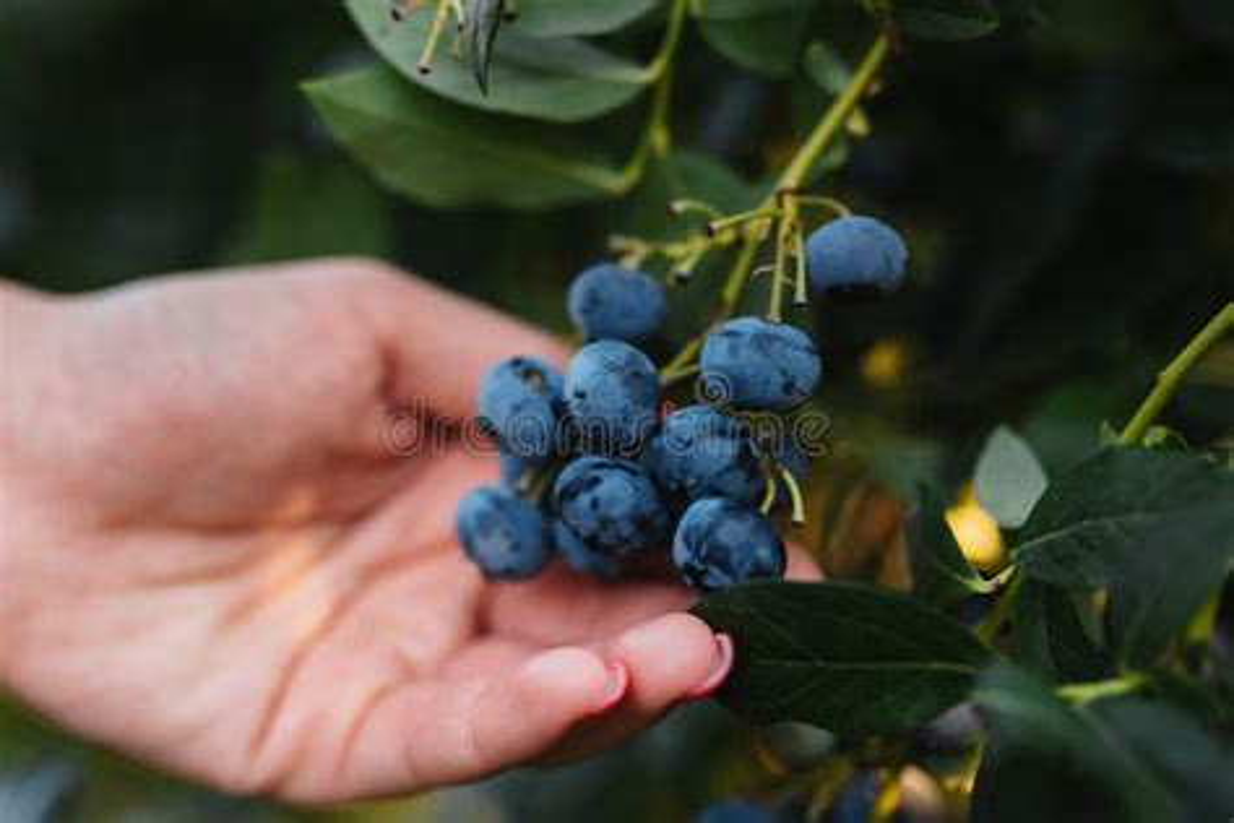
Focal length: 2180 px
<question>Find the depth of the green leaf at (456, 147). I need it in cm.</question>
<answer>34.9</answer>
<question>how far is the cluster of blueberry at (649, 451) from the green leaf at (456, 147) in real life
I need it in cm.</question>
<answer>7.4</answer>
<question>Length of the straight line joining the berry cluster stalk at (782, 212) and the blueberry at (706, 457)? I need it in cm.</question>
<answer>3.8</answer>
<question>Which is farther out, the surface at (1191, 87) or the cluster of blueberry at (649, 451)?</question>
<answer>surface at (1191, 87)</answer>
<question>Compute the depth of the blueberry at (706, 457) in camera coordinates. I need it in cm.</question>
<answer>29.0</answer>
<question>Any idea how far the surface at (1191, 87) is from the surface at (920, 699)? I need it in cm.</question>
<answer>16.3</answer>
